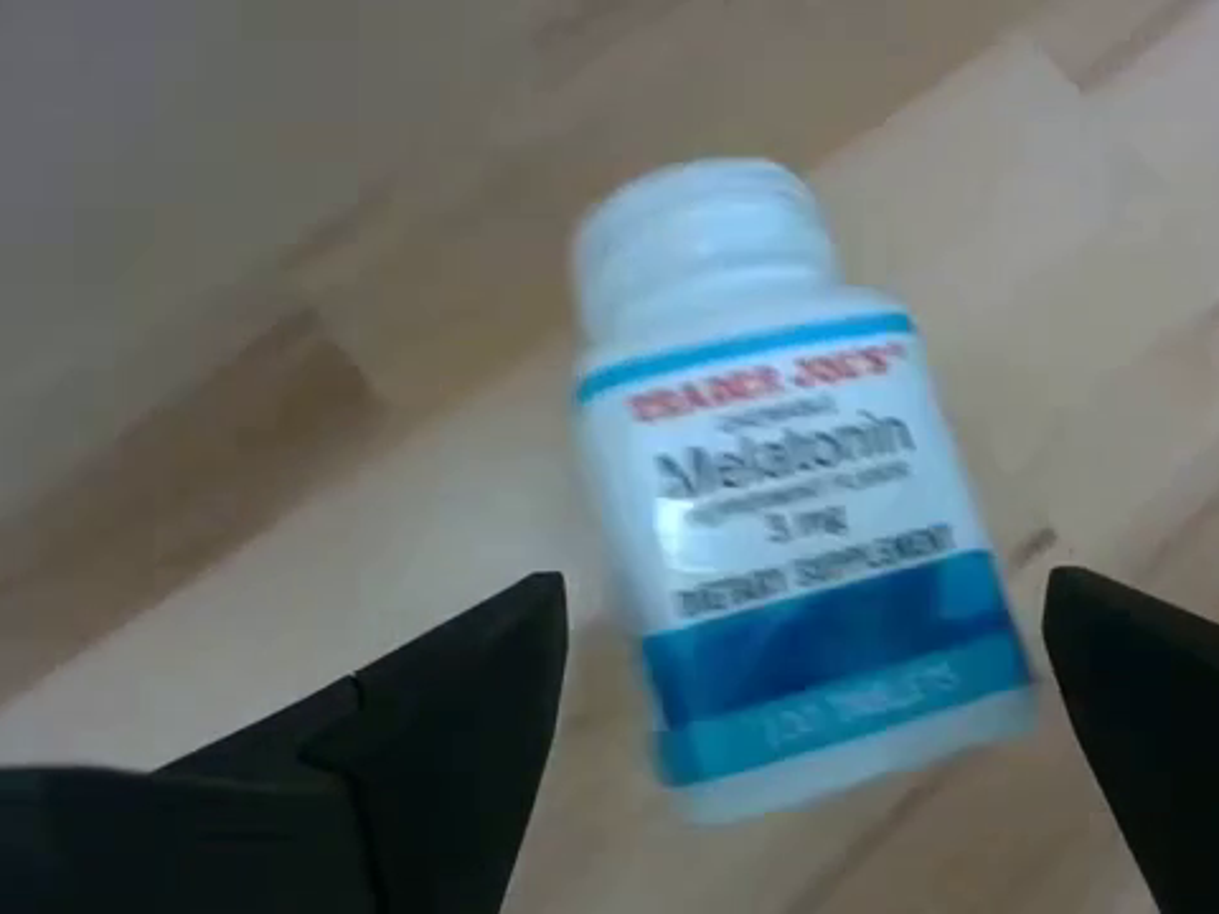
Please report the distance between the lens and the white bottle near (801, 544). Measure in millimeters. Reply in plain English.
The white bottle near (801, 544) lies at roughly 101 millimeters from the camera.
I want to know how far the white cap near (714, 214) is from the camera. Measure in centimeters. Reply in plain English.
In this image, the depth of the white cap near (714, 214) is roughly 11.5 centimeters.
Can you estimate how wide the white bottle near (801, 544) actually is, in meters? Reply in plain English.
The white bottle near (801, 544) is approximately 0.047 meters in width.
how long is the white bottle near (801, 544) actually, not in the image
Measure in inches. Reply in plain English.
In the real world, the longest dimension of the white bottle near (801, 544) is about 3.3 inches.
